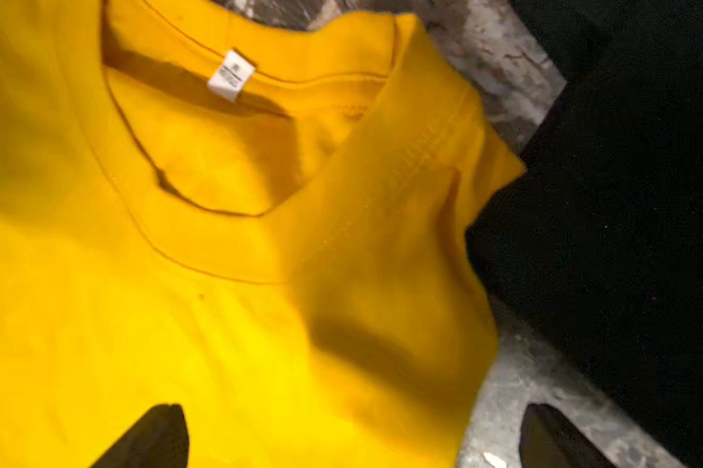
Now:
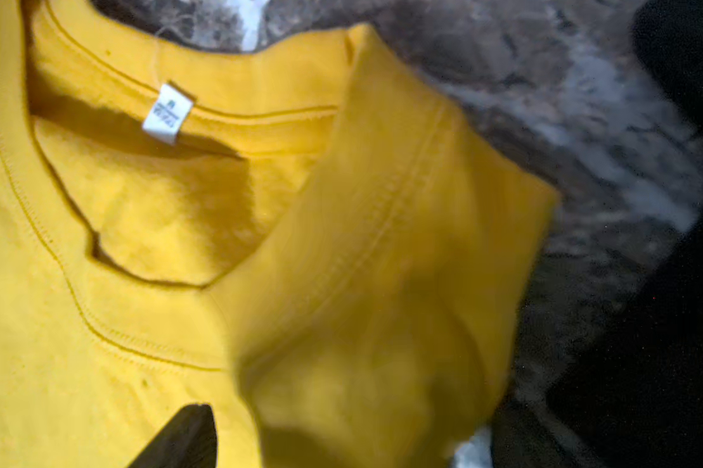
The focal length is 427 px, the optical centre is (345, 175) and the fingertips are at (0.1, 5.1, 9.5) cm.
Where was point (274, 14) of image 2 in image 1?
out of view
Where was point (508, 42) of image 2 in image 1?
out of view
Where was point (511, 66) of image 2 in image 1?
[430, 15]
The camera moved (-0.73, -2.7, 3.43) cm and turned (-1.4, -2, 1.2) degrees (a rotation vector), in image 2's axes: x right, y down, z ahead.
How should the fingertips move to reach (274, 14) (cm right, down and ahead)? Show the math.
In image 1: out of view, so can't triangulate
Depth ≈ 12.2 cm
Right of the camera ≈ -2.0 cm
Down from the camera ≈ -4.3 cm
Offset = (right, down, depth) - fingertips = (-2.0, -4.3, 12.2) - (0.1, 5.1, 9.5) = (-2.1, -9.4, 2.7) cm
Between the fingers? no
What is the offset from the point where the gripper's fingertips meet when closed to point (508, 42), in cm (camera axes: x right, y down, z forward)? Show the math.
In image 1: out of view, so can't triangulate
Depth ≈ 9.5 cm
Right of the camera ≈ 3.6 cm
Down from the camera ≈ -2.8 cm
Offset = (right, down, depth) - fingertips = (3.6, -2.8, 9.5) - (0.1, 5.1, 9.5) = (3.5, -7.9, 0.0) cm
Between the fingers? no
